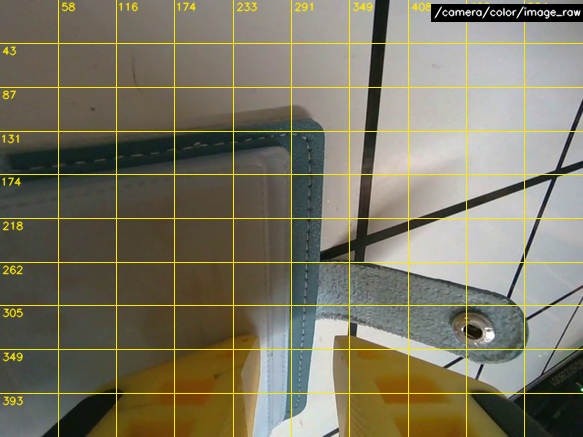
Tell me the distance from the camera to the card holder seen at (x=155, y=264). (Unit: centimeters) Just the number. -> 7.1
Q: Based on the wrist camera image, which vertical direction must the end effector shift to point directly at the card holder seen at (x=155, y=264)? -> up
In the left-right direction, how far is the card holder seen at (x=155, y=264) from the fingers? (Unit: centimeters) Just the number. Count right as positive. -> -2.8
